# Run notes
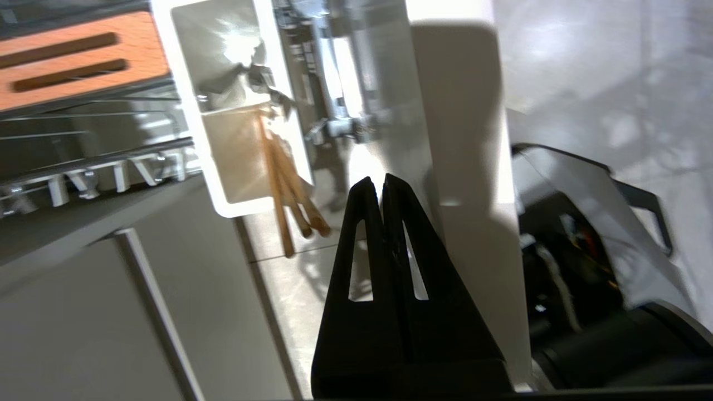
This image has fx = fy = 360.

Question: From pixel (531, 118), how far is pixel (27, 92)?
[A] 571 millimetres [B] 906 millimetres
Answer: B

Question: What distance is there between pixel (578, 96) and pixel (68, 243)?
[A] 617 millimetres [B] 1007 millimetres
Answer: B

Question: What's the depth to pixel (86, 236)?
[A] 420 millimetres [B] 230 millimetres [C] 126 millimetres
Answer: A

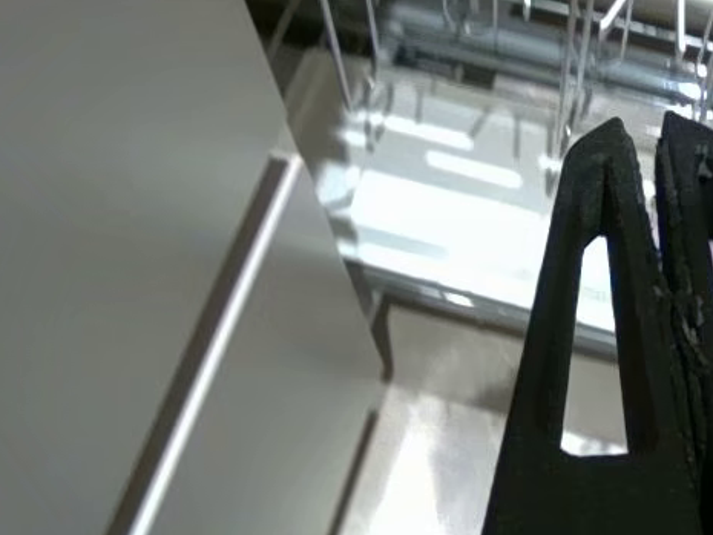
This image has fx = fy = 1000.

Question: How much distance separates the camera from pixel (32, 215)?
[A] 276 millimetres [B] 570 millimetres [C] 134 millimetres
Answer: A

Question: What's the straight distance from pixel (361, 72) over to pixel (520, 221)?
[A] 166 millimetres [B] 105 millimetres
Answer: A

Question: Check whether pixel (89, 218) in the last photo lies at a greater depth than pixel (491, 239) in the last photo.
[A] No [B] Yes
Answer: A

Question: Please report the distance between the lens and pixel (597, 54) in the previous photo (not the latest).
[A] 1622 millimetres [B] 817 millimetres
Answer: B

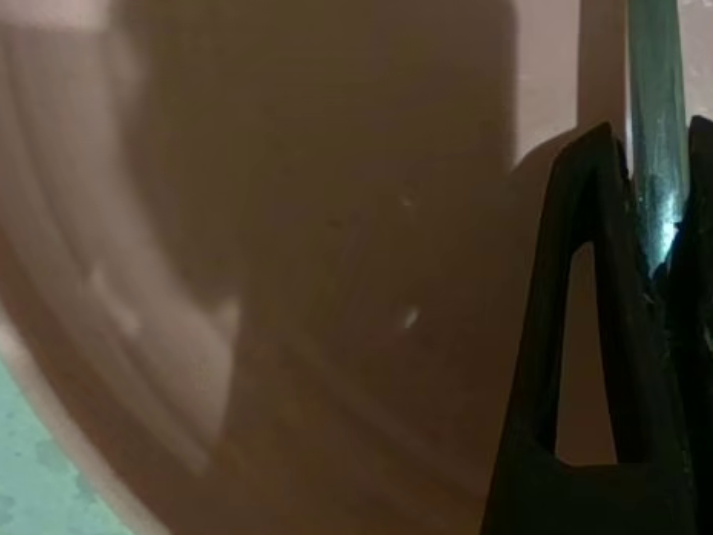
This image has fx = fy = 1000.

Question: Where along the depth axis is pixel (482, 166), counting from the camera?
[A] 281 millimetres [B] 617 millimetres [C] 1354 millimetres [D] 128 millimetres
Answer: D

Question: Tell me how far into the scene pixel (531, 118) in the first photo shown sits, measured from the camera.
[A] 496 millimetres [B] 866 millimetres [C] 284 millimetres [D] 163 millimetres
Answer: B

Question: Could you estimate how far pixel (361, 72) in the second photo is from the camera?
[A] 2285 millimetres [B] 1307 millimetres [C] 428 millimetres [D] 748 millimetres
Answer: D

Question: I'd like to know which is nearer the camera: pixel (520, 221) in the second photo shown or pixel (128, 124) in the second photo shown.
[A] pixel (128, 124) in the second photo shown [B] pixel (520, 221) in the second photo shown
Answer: A

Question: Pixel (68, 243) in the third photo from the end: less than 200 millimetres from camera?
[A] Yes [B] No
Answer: B

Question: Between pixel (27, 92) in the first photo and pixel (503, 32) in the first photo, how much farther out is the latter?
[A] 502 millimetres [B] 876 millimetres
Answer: A

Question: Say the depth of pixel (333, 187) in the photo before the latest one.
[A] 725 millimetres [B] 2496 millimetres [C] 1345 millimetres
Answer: A

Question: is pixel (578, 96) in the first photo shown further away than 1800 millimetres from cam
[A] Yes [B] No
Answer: B

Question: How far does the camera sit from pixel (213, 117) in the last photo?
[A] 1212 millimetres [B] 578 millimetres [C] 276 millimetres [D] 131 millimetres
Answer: D

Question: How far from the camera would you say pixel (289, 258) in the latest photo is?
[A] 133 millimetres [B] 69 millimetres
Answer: A

